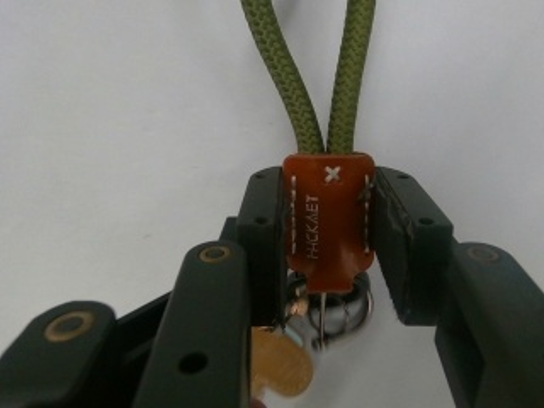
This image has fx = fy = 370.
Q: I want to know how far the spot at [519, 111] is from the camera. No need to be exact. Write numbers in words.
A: Five inches.
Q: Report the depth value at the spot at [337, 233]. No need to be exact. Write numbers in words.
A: Four inches.
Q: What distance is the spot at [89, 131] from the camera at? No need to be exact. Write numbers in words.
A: Five inches.
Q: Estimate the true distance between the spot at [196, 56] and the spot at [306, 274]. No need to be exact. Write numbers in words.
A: Three inches.
